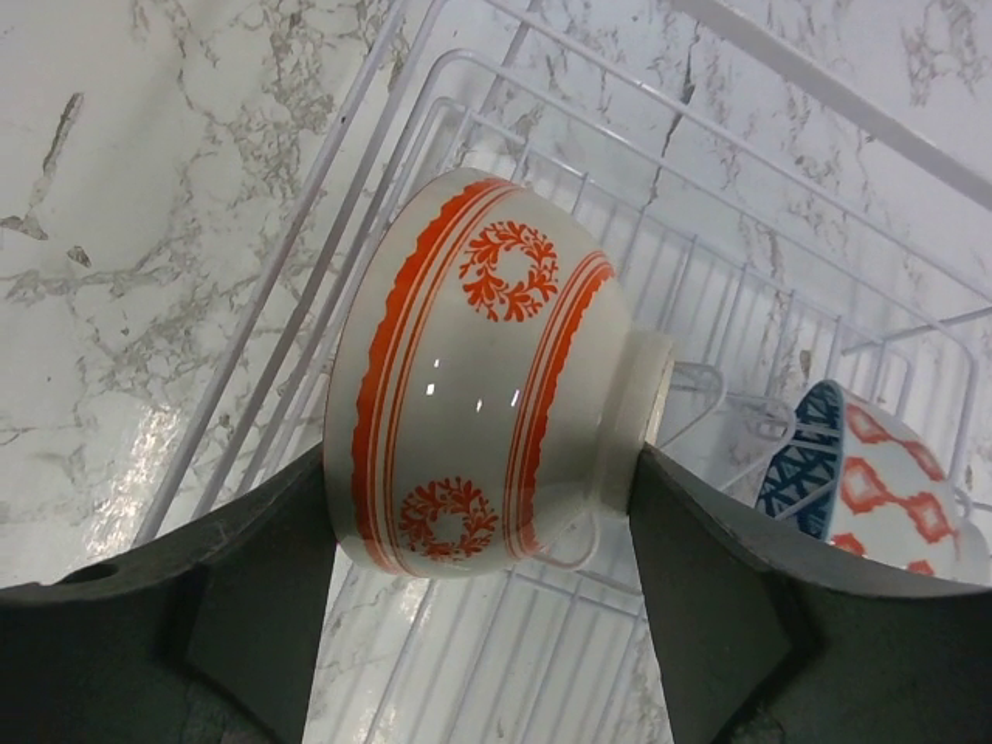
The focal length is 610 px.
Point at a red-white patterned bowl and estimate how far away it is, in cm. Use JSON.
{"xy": [498, 394], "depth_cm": 12.2}
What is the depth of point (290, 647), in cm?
10.7
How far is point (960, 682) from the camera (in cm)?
4.8
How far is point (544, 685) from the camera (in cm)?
26.5
